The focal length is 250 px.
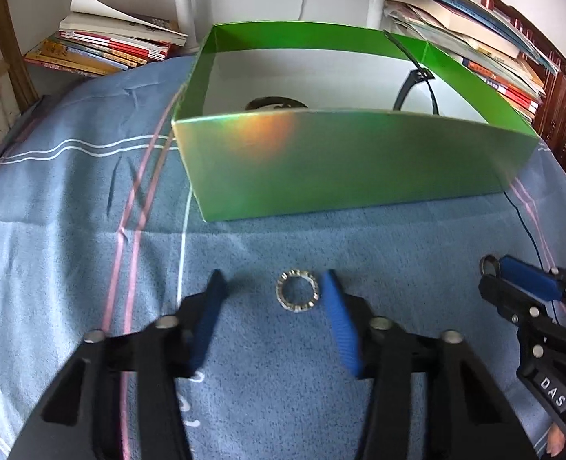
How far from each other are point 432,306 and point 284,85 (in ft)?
0.808

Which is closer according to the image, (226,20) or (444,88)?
(444,88)

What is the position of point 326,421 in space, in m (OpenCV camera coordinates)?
(0.021, 0.091, 0.091)

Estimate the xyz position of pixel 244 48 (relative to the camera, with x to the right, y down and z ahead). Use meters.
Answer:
(-0.040, -0.195, 0.217)

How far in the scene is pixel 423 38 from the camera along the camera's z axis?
0.702ft

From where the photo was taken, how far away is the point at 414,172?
130 mm

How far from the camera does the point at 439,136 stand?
0.107m

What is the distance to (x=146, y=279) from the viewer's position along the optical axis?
0.125 metres

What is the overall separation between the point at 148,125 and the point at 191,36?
0.893 ft

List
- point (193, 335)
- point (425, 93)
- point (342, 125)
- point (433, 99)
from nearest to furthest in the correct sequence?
point (193, 335) < point (342, 125) < point (433, 99) < point (425, 93)

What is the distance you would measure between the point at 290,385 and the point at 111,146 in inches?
9.37

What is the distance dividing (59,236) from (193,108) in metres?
0.134

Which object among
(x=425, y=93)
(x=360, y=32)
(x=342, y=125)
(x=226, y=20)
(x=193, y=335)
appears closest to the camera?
(x=193, y=335)

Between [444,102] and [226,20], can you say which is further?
[226,20]

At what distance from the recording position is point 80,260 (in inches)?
4.89

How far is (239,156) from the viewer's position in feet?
0.344

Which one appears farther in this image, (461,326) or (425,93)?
(425,93)

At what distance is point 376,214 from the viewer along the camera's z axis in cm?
15.4

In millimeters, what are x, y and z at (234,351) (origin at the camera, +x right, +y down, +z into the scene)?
(-23, 59, 109)

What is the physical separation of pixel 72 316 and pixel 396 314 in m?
0.187

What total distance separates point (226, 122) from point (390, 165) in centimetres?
8.7

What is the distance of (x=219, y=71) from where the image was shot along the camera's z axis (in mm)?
226

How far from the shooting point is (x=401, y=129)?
0.334 feet
